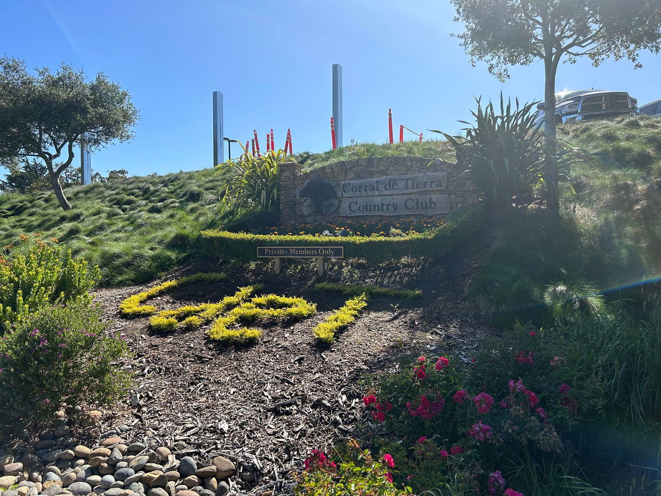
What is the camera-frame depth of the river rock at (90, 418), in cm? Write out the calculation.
Opposite edges: (82, 426), (100, 411)
Actual span parallel to the image plane: about 19.4 cm
Span in pixels = sqrt((100 - 82)^2 + (426 - 411)^2) = 23 px
Focal length: about 440 px
Depth = focal length * actual span / span in pixels = 440 * 19.4 / 23 = 371.1 cm
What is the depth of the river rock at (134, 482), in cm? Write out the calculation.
Opposite edges: (137, 472), (137, 492)
Actual span parallel to the image plane: about 13.0 cm
Span in pixels = 492 - 472 = 20 px
Depth = focal length * actual span / span in pixels = 440 * 13.0 / 20 = 286.0 cm
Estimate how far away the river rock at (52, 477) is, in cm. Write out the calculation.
Opposite edges: (42, 478), (60, 477)
Actual span parallel to the image plane: about 12.0 cm
Span in pixels = sqrt((60 - 42)^2 + (478 - 477)^2) = 18 px
Depth = focal length * actual span / span in pixels = 440 * 12.0 / 18 = 293.3 cm
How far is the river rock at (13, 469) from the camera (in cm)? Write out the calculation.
Opposite edges: (3, 470), (23, 467)
Actual span parallel to the image plane: about 14.0 cm
Span in pixels = sqrt((23 - 3)^2 + (470 - 467)^2) = 20 px
Depth = focal length * actual span / span in pixels = 440 * 14.0 / 20 = 308.0 cm
